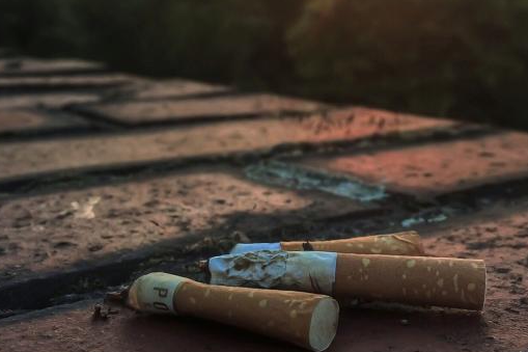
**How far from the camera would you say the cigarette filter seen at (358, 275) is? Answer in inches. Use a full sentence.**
The depth of the cigarette filter seen at (358, 275) is 7.4 in.

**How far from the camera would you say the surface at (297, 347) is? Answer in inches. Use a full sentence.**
The depth of the surface at (297, 347) is 7.2 in.

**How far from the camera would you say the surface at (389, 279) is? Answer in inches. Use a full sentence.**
The depth of the surface at (389, 279) is 7.4 in.

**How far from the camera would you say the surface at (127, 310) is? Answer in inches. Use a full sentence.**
The depth of the surface at (127, 310) is 7.7 in.

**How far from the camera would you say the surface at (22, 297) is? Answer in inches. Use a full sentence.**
The depth of the surface at (22, 297) is 7.9 in.

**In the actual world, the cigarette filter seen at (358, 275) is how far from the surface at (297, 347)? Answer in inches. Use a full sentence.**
The distance from the cigarette filter seen at (358, 275) to the surface at (297, 347) is 0.6 in.

